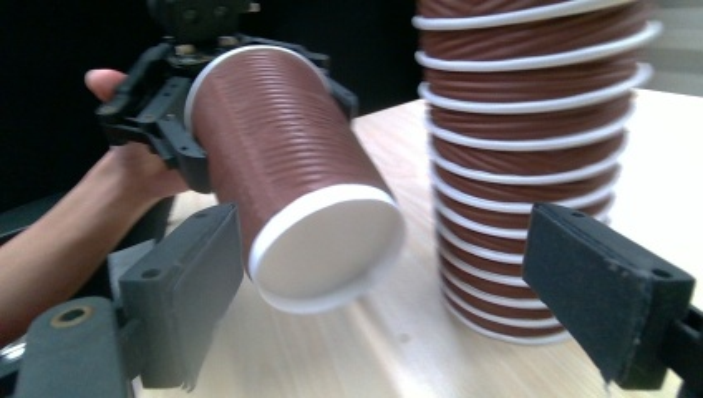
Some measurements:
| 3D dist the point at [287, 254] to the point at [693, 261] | 244 mm |
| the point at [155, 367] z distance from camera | 67 mm |
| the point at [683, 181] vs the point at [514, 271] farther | the point at [683, 181] |
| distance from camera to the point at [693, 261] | 214 mm |
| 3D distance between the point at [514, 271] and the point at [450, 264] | 36 mm |
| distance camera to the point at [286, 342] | 215 mm |
